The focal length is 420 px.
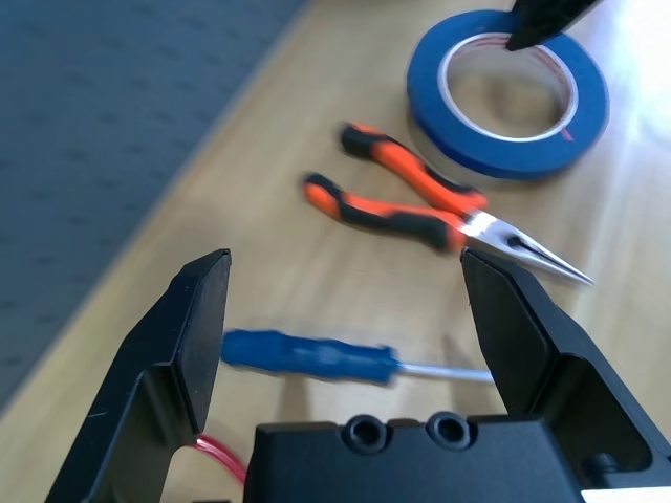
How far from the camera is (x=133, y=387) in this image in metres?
0.073

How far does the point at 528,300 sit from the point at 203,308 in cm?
7.6

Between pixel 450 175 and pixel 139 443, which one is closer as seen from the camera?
pixel 139 443

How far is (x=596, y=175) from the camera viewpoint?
0.244m

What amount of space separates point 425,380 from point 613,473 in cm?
13.9

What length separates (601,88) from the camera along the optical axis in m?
0.248

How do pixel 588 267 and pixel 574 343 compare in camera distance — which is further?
pixel 588 267

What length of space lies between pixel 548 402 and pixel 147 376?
0.269 feet

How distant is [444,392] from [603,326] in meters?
0.090

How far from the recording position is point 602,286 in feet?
0.707

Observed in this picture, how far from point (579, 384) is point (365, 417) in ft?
0.156

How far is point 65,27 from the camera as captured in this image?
17.4cm

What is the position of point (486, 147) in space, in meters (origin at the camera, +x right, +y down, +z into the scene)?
(0.088, -0.062, 0.237)

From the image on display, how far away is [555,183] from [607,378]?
197 mm

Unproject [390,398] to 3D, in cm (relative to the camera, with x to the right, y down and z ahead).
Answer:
(2.7, 6.9, 19.8)

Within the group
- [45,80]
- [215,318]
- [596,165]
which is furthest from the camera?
[596,165]

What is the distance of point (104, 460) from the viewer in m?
0.061

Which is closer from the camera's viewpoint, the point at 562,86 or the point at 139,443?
the point at 139,443

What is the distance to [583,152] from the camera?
0.232 metres

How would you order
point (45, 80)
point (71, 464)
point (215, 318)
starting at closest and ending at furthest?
1. point (71, 464)
2. point (215, 318)
3. point (45, 80)

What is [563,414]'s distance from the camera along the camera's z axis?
3.38 inches

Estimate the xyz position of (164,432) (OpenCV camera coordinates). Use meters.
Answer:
(-0.035, 0.036, 0.083)

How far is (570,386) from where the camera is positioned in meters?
0.083
